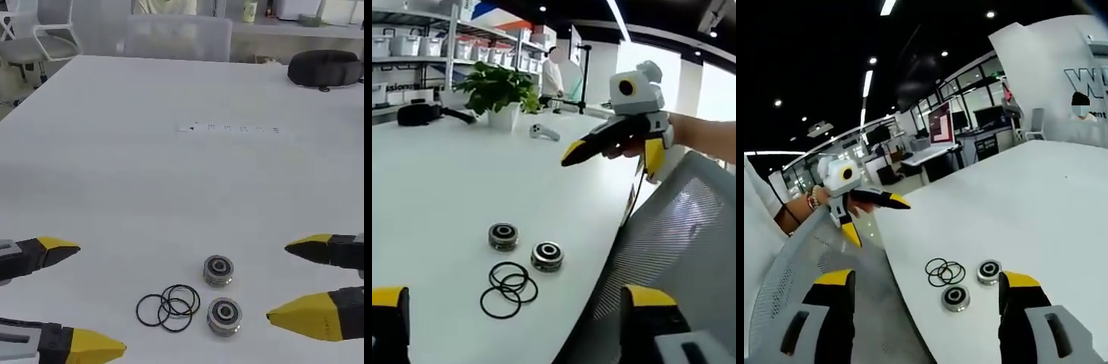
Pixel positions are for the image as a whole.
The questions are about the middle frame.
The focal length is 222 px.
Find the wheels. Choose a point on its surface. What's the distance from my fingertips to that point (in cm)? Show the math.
Where the fingertips would meet: pixel (528, 292), depth ≈ 11.6 cm
Wheels: pixel (503, 236), depth ≈ 29.3 cm
Ahead = object depth − fingertip depth = 29.3 − 11.6 = 17.7 cm
Right of the fingertips ≈ -2.8 cm
Down from the fingertips ≈ 0.5 cm
Straight-line distance = √(ahead² + right² + down²) = √(17.7² + (-2.8)² + 0.5²) = 17.9 cm
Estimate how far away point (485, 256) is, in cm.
28.0
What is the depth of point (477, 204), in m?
0.390
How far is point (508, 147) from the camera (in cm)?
71.9
